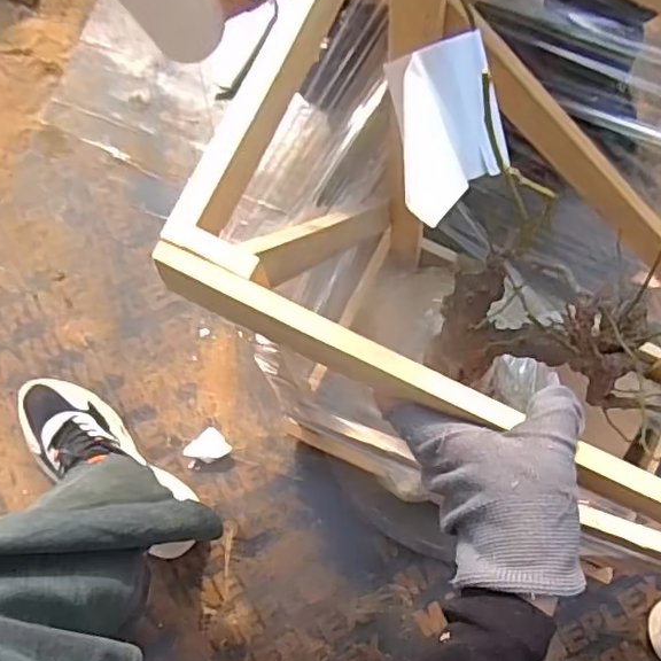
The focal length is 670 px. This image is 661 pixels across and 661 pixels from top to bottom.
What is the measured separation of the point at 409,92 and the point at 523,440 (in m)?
0.242

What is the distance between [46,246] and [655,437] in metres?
0.809

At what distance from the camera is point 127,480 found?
649mm

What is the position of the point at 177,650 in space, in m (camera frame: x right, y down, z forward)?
(-0.178, 0.377, 0.749)

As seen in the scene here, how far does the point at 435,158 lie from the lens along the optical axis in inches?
17.09

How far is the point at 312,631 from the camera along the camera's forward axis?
751mm

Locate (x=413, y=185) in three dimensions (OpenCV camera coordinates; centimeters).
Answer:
(5.5, -8.3, 44.1)

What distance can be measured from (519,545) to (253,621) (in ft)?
1.854

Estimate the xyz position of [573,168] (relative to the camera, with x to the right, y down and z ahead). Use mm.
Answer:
(206, -127, 577)

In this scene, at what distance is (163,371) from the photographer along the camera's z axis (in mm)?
882

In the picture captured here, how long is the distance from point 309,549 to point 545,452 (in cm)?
55.7

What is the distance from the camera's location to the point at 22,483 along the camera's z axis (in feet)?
2.726

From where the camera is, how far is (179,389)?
0.872 metres

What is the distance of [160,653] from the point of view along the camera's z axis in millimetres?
744

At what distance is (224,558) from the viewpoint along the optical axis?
0.787 metres

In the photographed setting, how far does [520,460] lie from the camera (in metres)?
0.294

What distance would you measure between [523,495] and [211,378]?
0.631 metres
